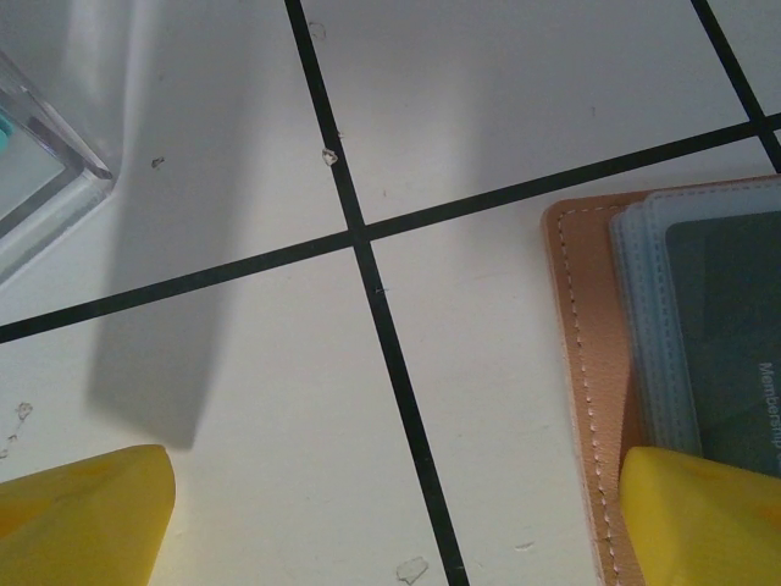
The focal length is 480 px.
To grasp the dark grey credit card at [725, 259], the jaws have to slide right.
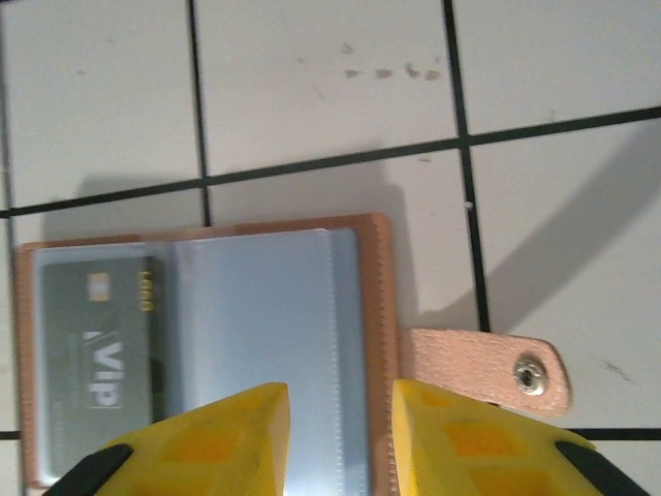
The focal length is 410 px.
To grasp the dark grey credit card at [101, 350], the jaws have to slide left.
